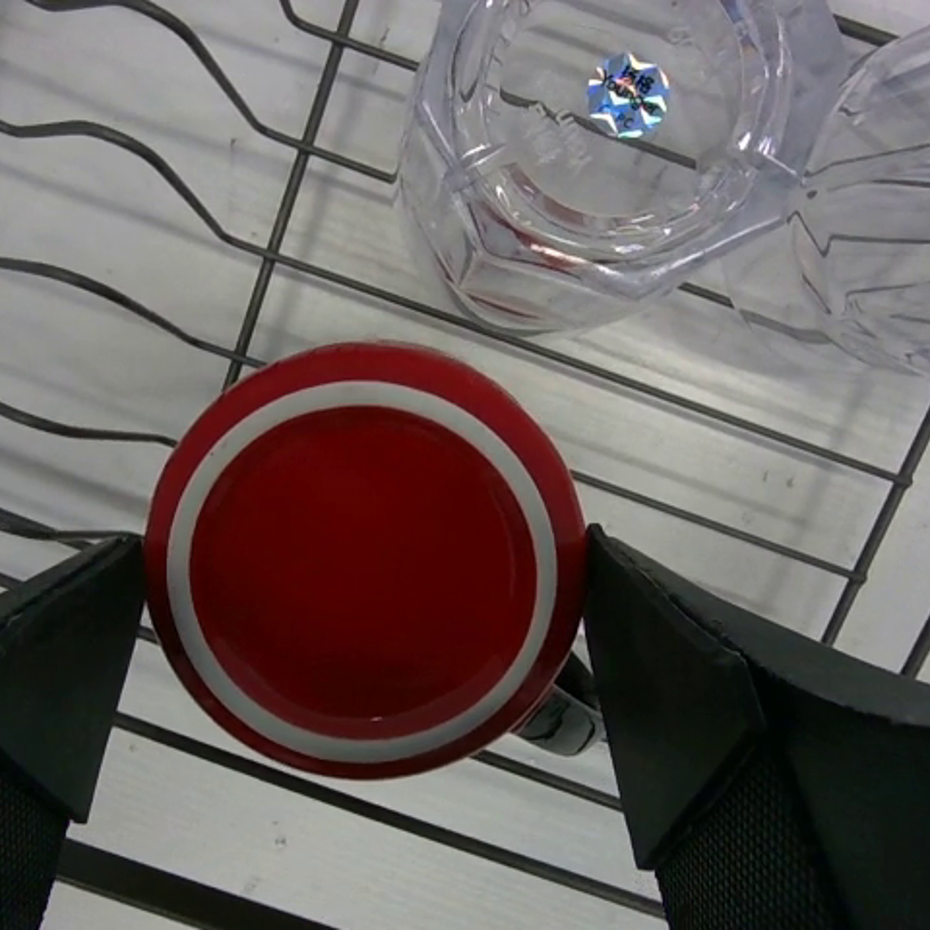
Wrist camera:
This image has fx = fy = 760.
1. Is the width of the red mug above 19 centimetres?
No.
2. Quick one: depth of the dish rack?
Approximately 23.9 centimetres.
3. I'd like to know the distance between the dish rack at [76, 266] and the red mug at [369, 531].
That's roughly 15.9 centimetres.
